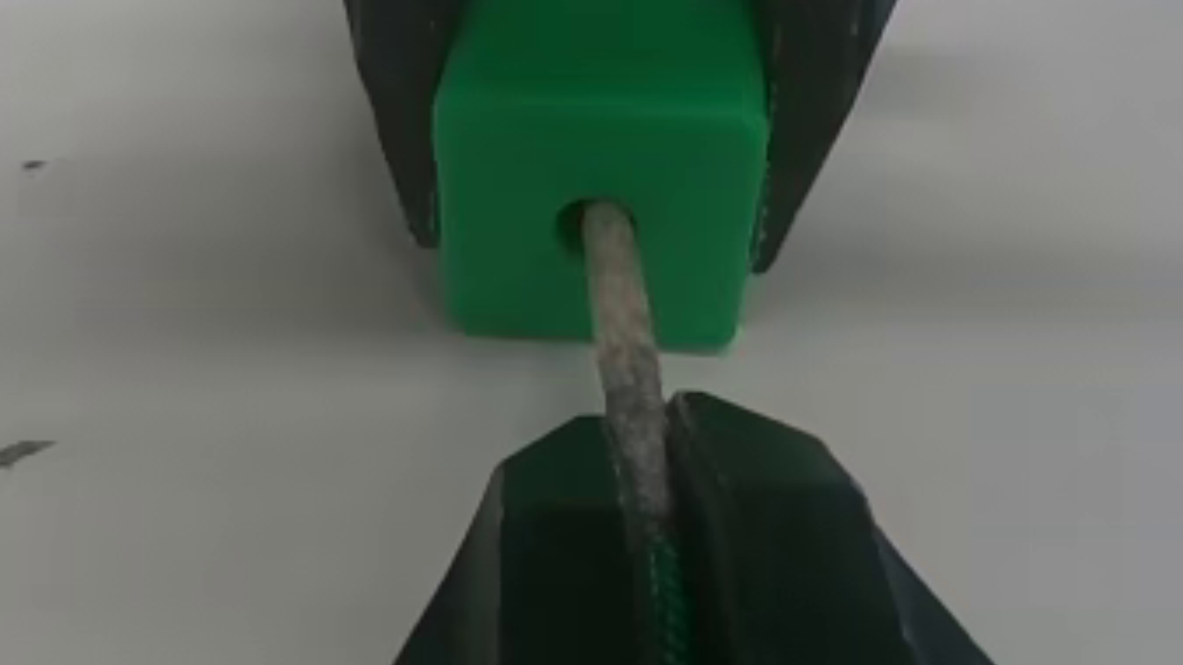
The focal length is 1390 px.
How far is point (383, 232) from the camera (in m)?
0.15
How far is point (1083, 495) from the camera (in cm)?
12.4
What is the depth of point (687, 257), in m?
0.13
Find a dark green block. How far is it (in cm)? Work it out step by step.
Position in the image: (596, 190)
Edge pixels: (433, 133), (769, 155)
Size in the image = sqrt((769 - 433)**2 + (155 - 133)**2) = 337 px
Real size ~ 2.9 cm
Depth = focal length * real size / size in the image = 1390 * 2.9 / 337 = 12.0 cm
